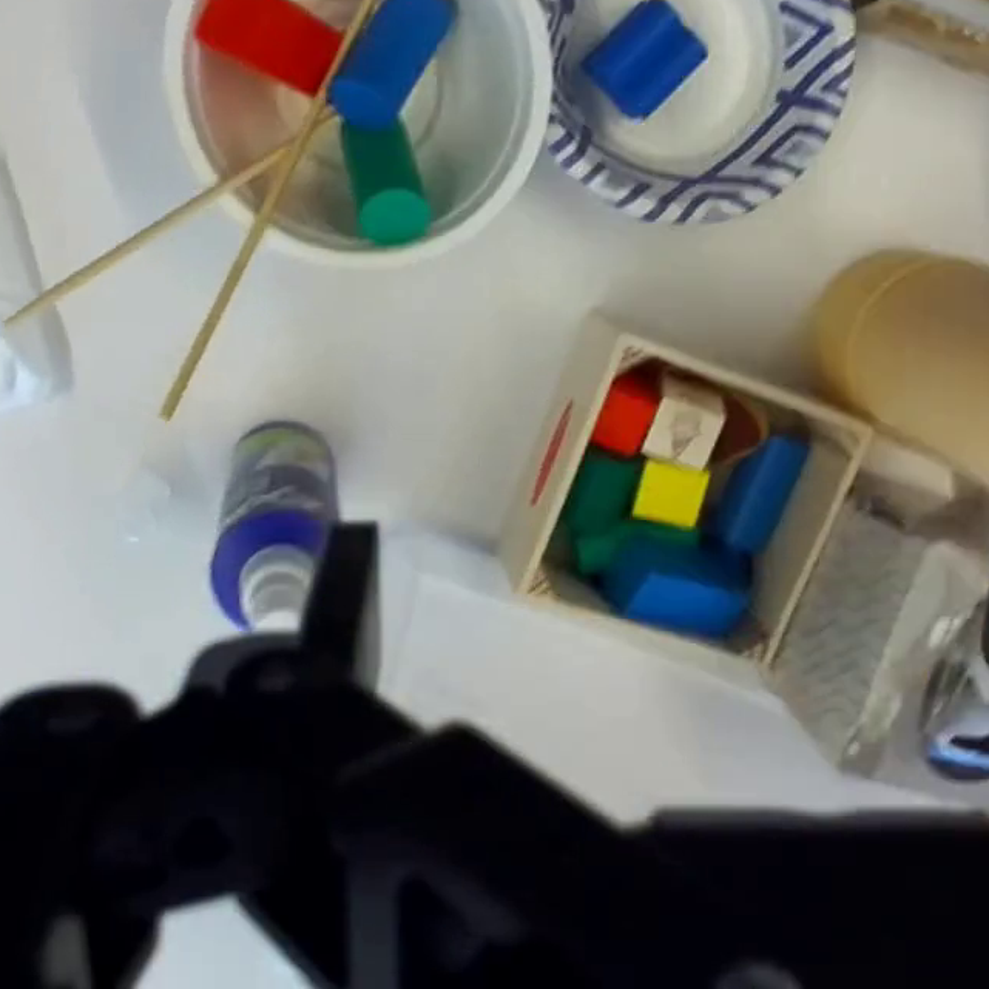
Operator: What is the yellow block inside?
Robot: A wooden box
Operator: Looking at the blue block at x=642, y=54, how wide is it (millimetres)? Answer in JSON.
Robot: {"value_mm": 45}
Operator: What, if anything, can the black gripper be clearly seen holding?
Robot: It can't be clearly seen holding anything, though a purple and white bottle is right by its tip.
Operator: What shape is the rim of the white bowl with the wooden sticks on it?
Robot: Round
